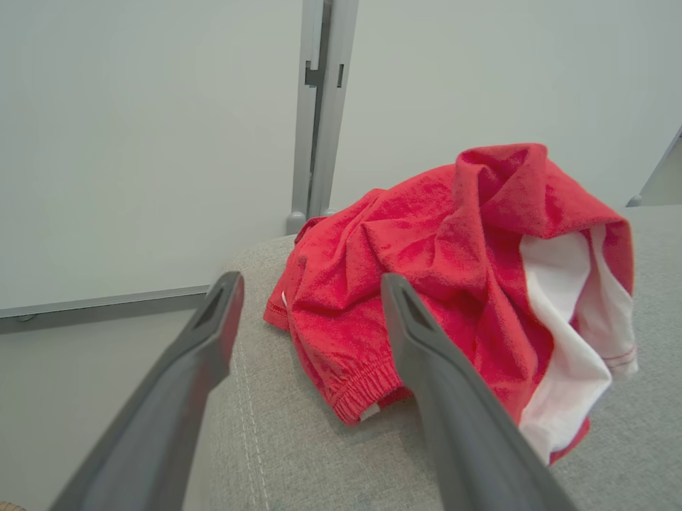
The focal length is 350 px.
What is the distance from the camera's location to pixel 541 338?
0.586 feet

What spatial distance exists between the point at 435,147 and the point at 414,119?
0.08 meters

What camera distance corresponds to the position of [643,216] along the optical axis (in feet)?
1.69

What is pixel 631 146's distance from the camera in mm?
927

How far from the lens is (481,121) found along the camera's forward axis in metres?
0.72

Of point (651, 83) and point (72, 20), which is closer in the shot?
point (72, 20)

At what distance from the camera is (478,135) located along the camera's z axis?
29.04 inches

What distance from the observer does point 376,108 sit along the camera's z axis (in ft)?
2.05

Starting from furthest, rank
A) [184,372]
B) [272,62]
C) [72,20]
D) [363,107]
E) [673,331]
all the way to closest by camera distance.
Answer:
[363,107], [272,62], [72,20], [673,331], [184,372]

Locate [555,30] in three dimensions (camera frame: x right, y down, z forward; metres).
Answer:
(0.391, -0.413, 0.663)

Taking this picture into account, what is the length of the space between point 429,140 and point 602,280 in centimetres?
58.1

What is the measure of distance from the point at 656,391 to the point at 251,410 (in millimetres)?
276

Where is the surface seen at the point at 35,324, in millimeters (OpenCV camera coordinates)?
(-624, 143, 632)

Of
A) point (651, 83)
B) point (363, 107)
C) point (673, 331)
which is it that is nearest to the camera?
point (673, 331)

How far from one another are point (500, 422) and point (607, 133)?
3.451 feet

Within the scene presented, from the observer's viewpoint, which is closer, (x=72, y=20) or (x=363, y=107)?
(x=72, y=20)

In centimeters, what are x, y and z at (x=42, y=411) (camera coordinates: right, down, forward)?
(-48.3, 25.6, 50.0)

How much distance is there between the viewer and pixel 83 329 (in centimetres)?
64.4

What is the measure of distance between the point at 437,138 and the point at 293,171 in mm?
293

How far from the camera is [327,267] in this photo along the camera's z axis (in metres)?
0.22

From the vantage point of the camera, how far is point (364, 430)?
0.21 metres

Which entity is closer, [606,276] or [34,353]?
[606,276]

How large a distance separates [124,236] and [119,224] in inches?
0.99
